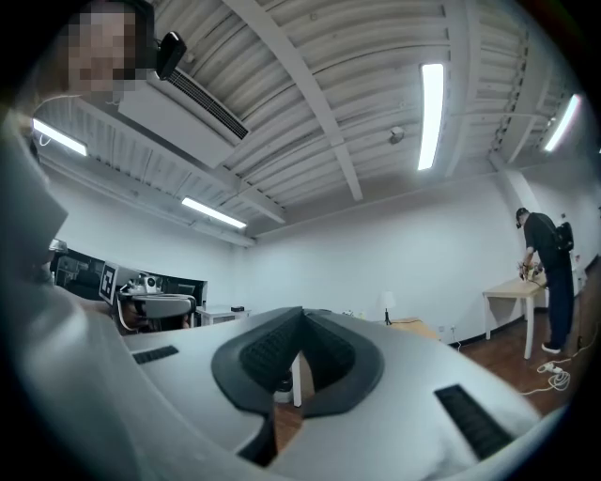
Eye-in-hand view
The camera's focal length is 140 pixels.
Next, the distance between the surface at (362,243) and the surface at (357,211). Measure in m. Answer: My estimate is 0.58 m.
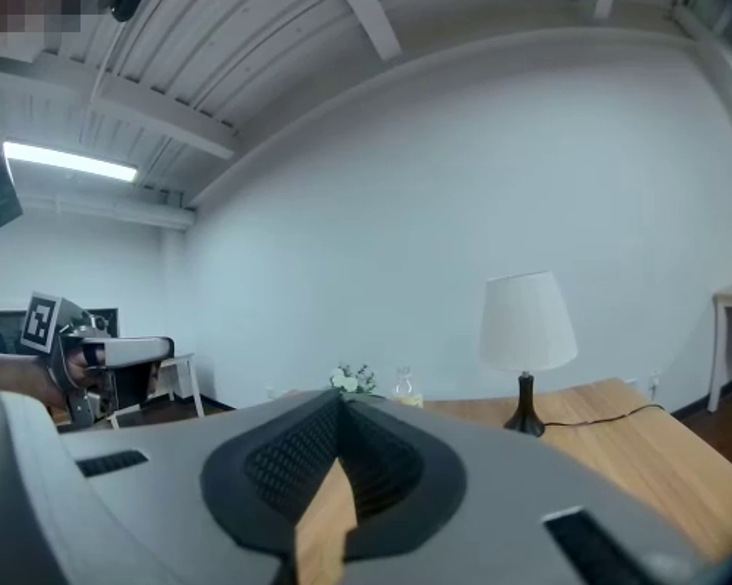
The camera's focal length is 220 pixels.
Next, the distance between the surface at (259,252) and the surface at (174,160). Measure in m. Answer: My estimate is 1.61 m.
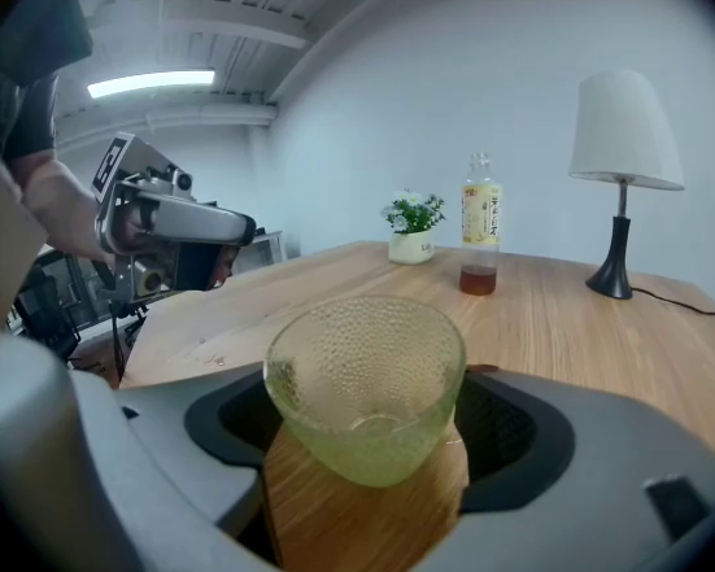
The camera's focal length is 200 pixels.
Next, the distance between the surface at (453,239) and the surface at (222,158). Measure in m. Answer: My estimate is 3.15 m.
